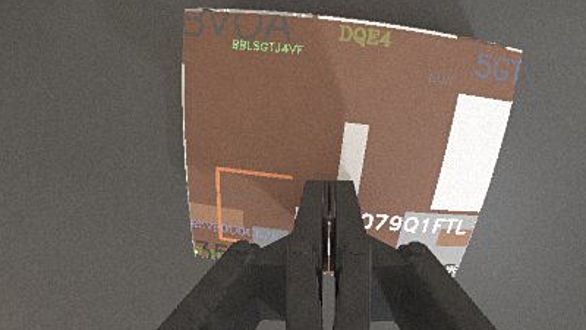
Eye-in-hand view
Could you tell me the side and height adjustment to line the gripper up with the box at pixel 339,125?

3 mm to the right; 31 mm up

Where does the surface at 49,78 sit laterally compared with the fingertips?

167 mm to the left

how far forward must the claw go to be level with the surface at 49,78

47 mm

From the wrist cam's point of view, where is the surface at 166,68 relative to the gripper's aim, horizontally and vertically?

80 mm to the left; 45 mm up

